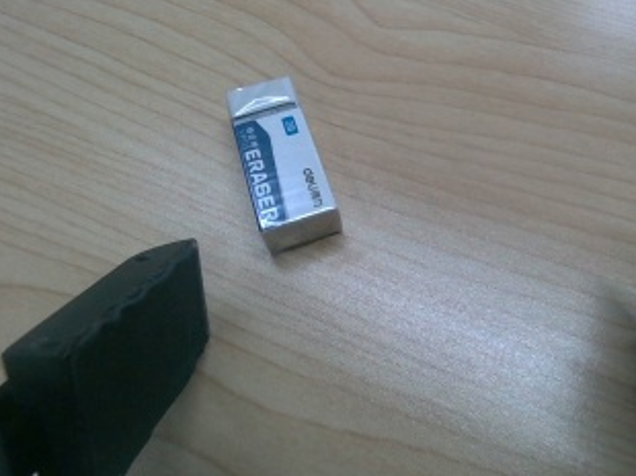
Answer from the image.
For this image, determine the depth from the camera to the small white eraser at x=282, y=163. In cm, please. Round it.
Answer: 10
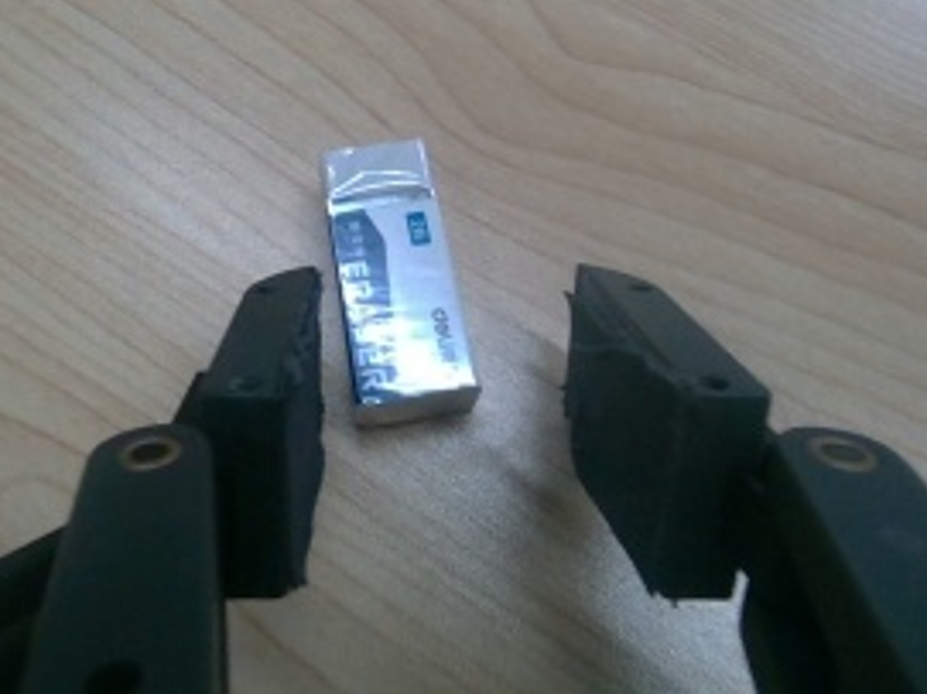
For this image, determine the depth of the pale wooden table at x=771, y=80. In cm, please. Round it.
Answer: 14
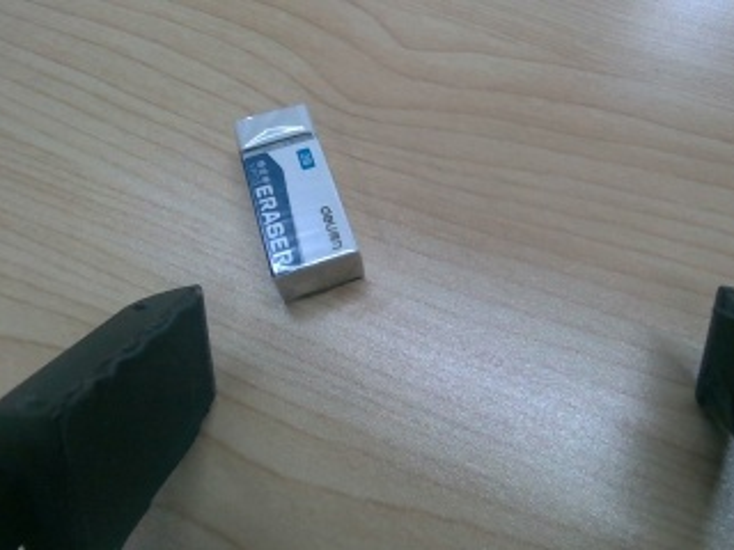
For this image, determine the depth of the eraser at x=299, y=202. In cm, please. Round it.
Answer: 10
